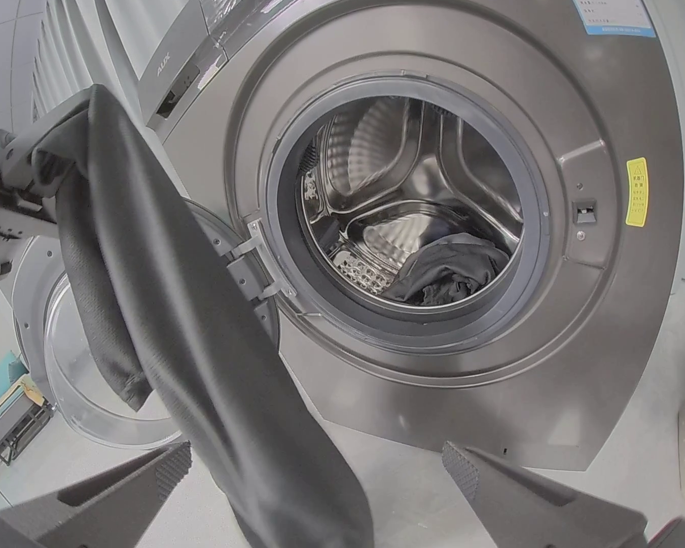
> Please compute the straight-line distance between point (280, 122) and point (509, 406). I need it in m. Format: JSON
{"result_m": 0.461}
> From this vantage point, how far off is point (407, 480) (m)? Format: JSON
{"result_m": 0.422}
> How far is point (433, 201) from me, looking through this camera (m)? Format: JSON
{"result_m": 0.527}
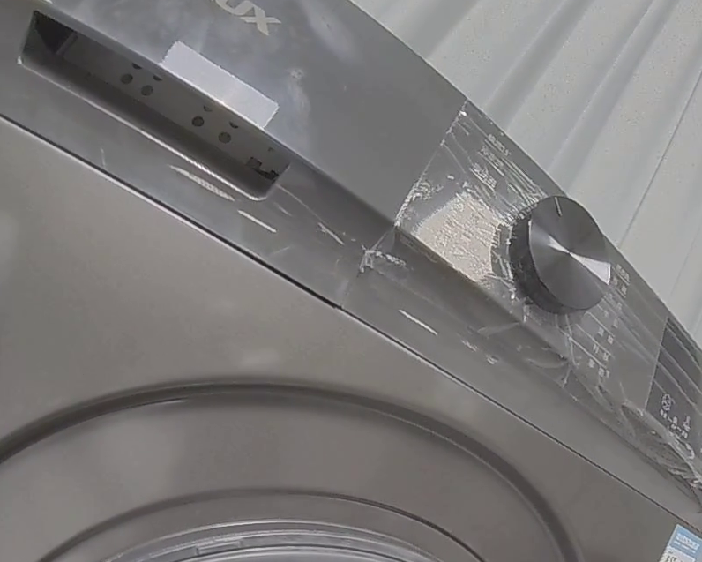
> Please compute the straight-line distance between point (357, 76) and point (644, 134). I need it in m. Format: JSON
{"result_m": 1.107}
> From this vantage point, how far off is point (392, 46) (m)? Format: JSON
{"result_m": 0.213}
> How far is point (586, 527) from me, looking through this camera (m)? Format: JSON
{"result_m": 0.228}
